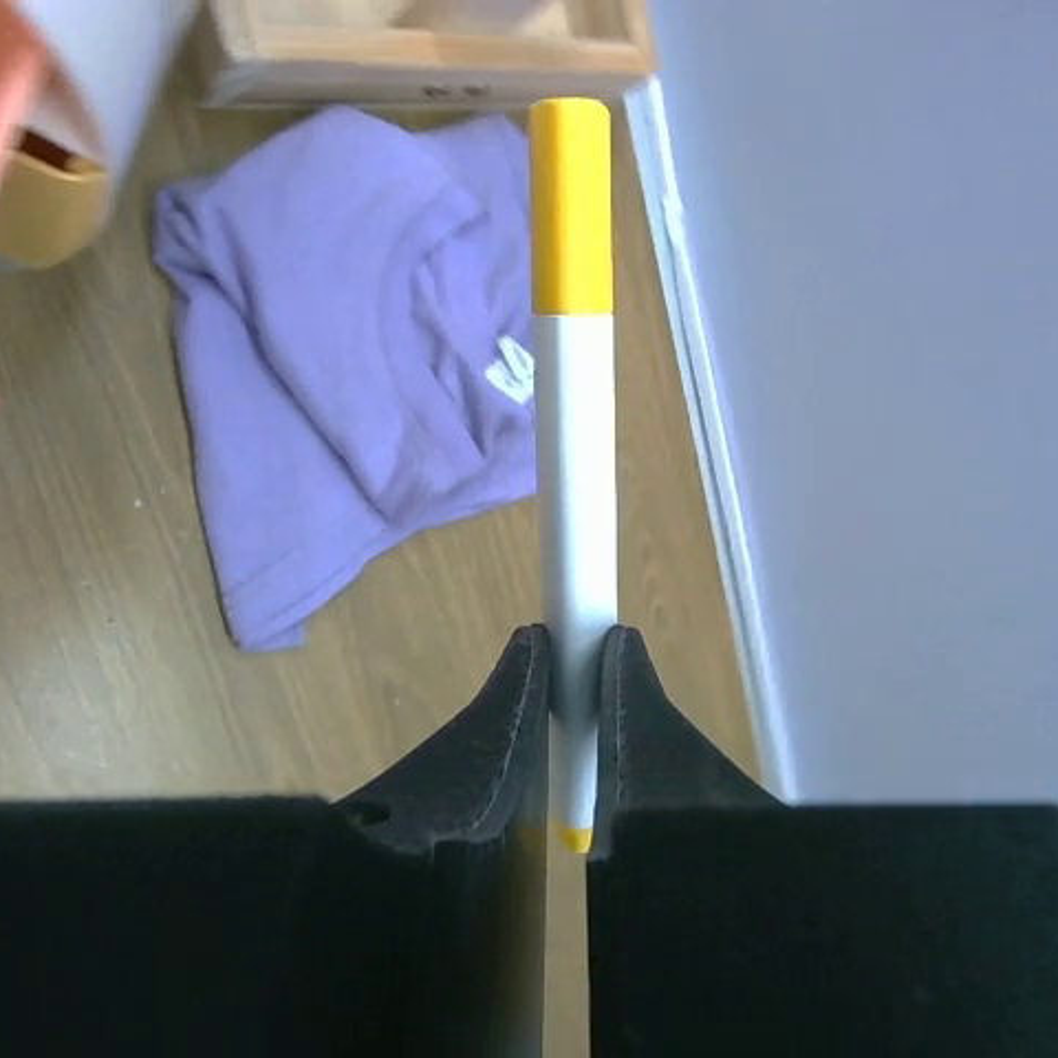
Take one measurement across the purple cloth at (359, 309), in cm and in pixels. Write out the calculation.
Physical span ≈ 19.6 cm
Opposite edges: (324, 110), (401, 539)
Span in the image = √((401 − 324)² + (539 − 110)²) = 436 px
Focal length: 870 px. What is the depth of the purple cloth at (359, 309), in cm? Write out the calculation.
Depth = focal length × physical span ÷ span in the image = 870 × 19.6 ÷ 436 = 39.1 cm
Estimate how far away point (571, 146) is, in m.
0.120
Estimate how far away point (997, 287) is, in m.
0.431
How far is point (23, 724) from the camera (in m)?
0.335
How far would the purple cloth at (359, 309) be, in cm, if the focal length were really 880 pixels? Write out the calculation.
Depth = focal length × physical span ÷ span in the image = 880 × 19.6 ÷ 436 = 39.6 cm
